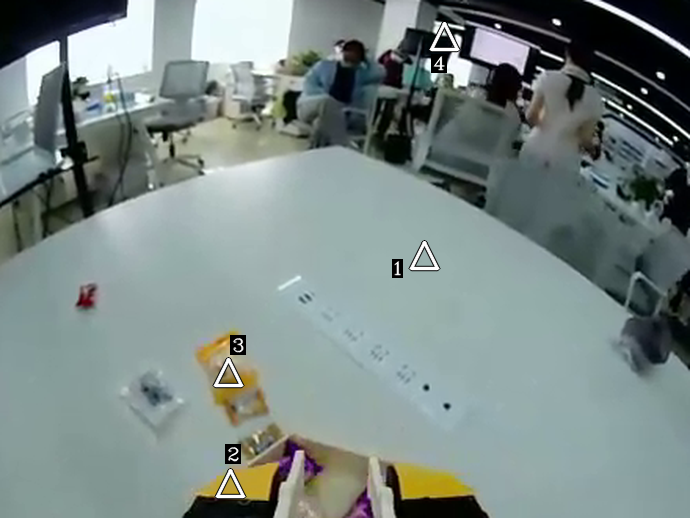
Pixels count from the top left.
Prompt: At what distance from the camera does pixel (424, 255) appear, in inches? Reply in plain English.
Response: The depth is 23.6in.

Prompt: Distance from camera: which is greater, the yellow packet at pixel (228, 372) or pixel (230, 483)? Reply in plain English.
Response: The yellow packet at pixel (228, 372), by depth.

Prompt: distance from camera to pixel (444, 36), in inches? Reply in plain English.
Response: Maybe 115.7in.

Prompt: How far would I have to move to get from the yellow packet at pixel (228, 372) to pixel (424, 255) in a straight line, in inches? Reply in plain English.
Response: About 16.1in.

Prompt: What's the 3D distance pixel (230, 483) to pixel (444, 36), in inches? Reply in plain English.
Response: Best guess: 157.0in.

